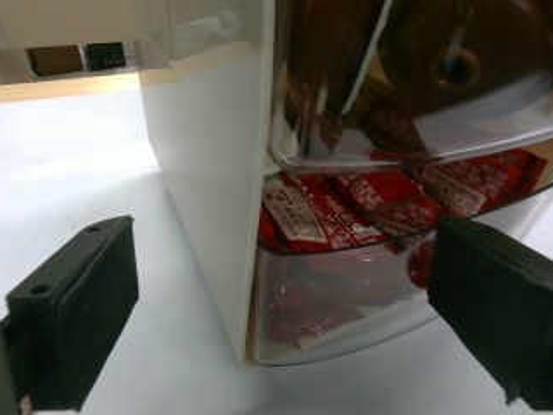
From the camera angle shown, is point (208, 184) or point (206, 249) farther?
point (206, 249)

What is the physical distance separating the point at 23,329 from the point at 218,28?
6.9cm

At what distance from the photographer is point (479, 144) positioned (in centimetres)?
9.2

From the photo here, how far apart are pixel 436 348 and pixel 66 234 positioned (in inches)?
7.49

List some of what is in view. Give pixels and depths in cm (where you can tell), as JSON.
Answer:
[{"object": "clear tray", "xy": [334, 303]}, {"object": "white side wall", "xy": [206, 173], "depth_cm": 9.6}, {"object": "red packets", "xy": [370, 199], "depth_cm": 14.0}]

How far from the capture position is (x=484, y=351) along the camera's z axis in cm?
8.0

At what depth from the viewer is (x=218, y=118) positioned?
0.252 ft

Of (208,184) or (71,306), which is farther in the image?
(208,184)

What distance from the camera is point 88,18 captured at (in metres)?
1.387

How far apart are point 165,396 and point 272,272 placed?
80mm

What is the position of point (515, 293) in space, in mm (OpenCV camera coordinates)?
(44, 16, 72)

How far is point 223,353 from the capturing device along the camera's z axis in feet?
0.505

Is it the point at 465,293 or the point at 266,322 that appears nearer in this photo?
the point at 465,293

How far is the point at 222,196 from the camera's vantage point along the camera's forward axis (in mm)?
88

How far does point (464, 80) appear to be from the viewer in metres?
0.079

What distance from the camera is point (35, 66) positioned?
1.890 meters

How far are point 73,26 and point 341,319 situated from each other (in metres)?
1.657

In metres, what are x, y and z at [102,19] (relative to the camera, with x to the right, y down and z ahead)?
(-0.679, -0.732, 1.414)
